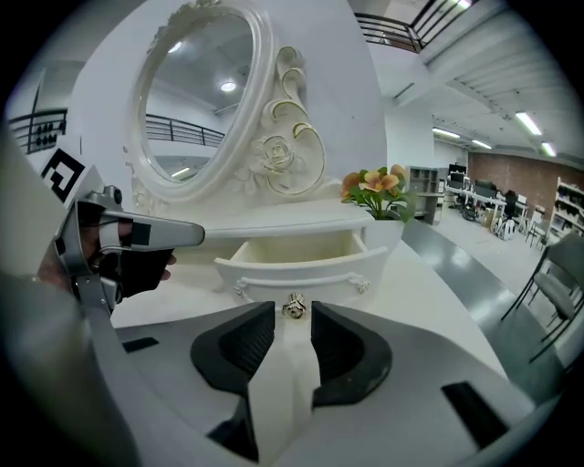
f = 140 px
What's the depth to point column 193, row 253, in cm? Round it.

The depth is 34 centimetres.

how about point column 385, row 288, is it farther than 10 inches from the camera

No.

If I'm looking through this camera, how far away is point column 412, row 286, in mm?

Point column 412, row 286 sits about 142 millimetres away.

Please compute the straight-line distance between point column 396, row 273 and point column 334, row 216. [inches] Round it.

Around 5 inches, point to point.

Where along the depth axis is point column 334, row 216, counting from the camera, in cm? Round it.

That's 16 centimetres.

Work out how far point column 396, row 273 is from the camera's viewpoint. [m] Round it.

0.17 metres or so.

